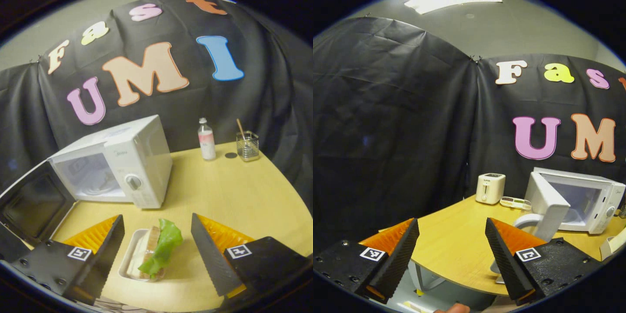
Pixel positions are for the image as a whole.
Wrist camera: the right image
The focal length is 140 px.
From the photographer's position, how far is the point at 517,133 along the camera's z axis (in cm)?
83.2

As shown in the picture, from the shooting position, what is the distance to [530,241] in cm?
8.8

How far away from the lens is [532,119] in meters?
0.78

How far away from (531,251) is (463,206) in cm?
60.7

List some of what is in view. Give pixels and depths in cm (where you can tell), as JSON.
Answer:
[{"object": "white toaster", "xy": [490, 187], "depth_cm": 70.2}, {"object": "microwave", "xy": [587, 199]}]

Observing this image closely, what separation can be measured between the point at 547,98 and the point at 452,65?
0.69m

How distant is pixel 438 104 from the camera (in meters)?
0.70

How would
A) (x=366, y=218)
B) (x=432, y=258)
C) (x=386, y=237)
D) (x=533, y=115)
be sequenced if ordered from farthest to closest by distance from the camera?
(x=533, y=115) > (x=366, y=218) > (x=432, y=258) > (x=386, y=237)

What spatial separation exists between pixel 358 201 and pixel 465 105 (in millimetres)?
895

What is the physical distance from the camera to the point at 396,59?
0.44 meters

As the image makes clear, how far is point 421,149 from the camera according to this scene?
0.65 m

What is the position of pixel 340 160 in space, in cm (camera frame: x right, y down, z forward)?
(-45.9, 1.6, 34.1)

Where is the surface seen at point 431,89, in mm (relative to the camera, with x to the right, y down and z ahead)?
(-194, -412, 652)

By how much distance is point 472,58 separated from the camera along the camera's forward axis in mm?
1003

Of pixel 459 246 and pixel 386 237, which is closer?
pixel 386 237

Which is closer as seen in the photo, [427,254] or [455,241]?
[427,254]

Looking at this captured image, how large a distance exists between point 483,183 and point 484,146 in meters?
0.34

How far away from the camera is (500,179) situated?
28.44 inches
